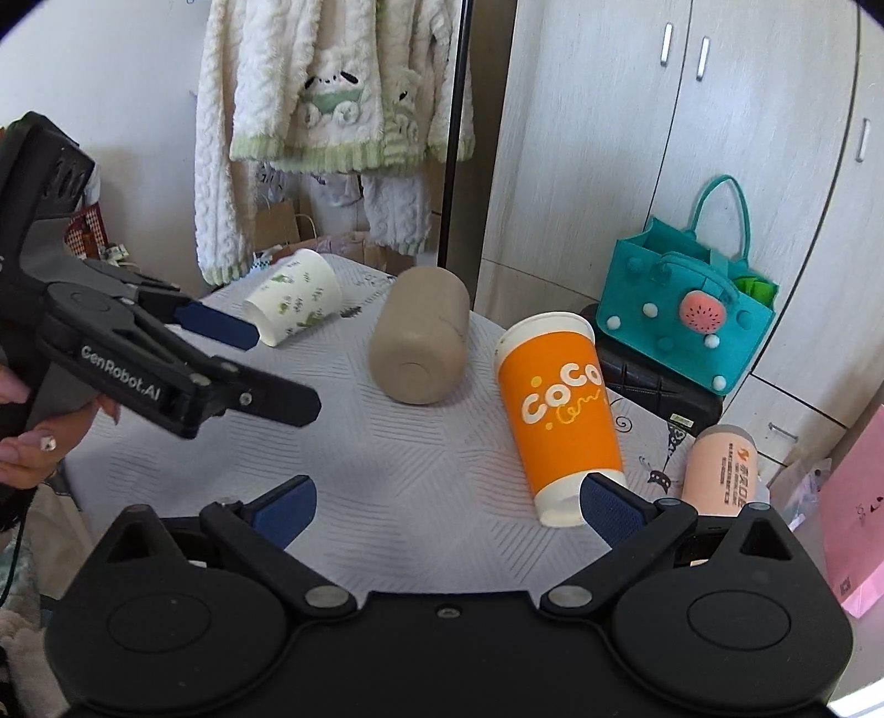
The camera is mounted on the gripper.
**Question:** Pretend the robot grabs the orange paper cup @ (547, 370) and brings it to the teal bag @ (695, 310). Does the gripper carry it left or right in the frame?
**Answer:** Right.

**Question:** Hey, can you tell me if the orange paper cup @ (547, 370) is wider than 0.04 meters?
**Answer:** Yes.

**Question:** relative to the camera, is the beige smooth cylindrical cup @ (419, 340) farther or closer than the teal bag @ (695, 310)?
**Answer:** Closer.

**Question:** Getting the teal bag @ (695, 310) to the beige smooth cylindrical cup @ (419, 340) means moving it which way on screen, right or left?
**Answer:** Left.

**Question:** Destination is the teal bag @ (695, 310). Moving the orange paper cup @ (547, 370) there: closer to the camera or farther from the camera?
**Answer:** Farther.

**Question:** Does the beige smooth cylindrical cup @ (419, 340) measure under 0.05 meters across?
**Answer:** No.

